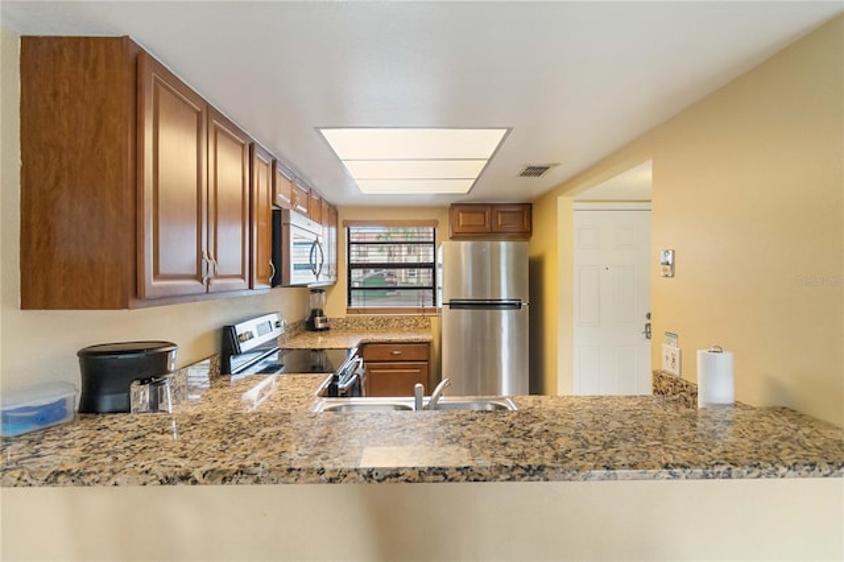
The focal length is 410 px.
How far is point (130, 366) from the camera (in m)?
1.291
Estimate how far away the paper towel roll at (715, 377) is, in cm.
127.5
